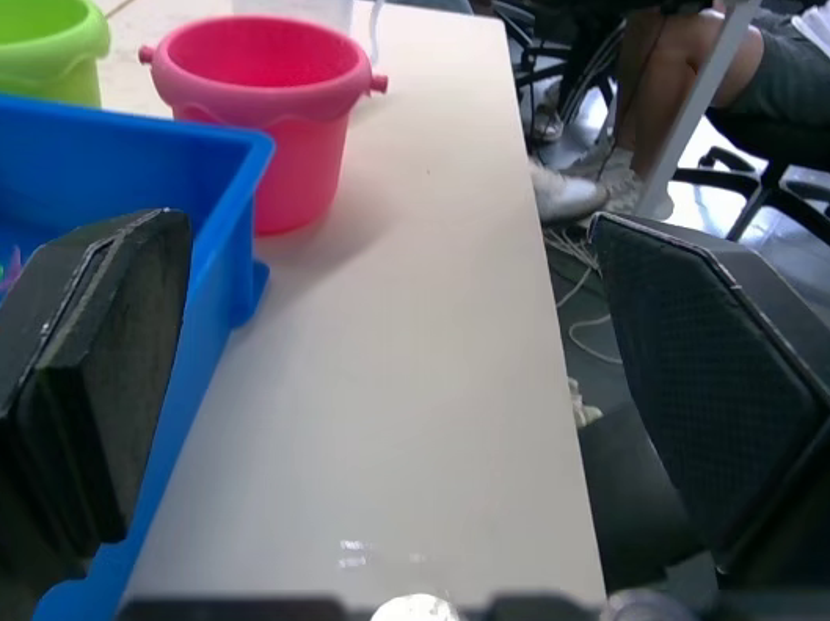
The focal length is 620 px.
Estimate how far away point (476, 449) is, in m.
0.246
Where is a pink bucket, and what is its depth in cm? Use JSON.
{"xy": [291, 98], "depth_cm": 28.1}
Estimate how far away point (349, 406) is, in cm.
25.7
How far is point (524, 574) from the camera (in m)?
0.210
